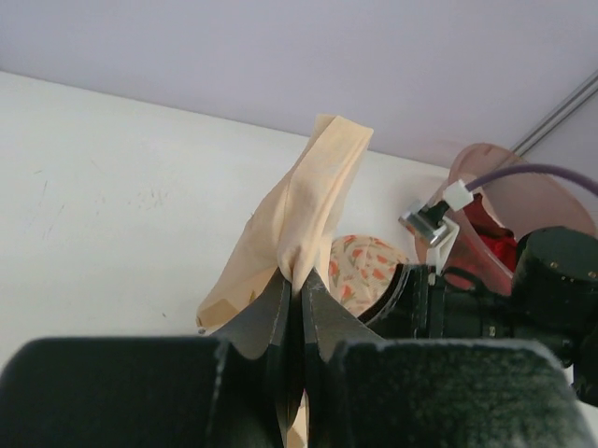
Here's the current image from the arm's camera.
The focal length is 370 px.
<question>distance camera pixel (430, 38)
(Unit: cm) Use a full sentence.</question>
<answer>Pixel (430, 38) has a depth from the camera of 67.1 cm.</answer>
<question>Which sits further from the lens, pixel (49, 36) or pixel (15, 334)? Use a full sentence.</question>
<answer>Between pixel (15, 334) and pixel (49, 36), the one lying at greater depth is pixel (49, 36).</answer>
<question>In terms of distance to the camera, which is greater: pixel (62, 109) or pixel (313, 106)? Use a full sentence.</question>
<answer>When pixel (62, 109) and pixel (313, 106) are compared by camera distance, the farther is pixel (313, 106).</answer>
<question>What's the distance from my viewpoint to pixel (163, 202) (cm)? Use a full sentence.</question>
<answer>Looking through the camera, pixel (163, 202) is about 59.0 cm away.</answer>
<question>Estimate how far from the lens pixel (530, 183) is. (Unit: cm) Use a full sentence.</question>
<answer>Looking through the camera, pixel (530, 183) is about 89.8 cm away.</answer>
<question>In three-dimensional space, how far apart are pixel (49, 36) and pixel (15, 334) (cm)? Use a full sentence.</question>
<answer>From pixel (49, 36) to pixel (15, 334) it is 47.2 cm.</answer>
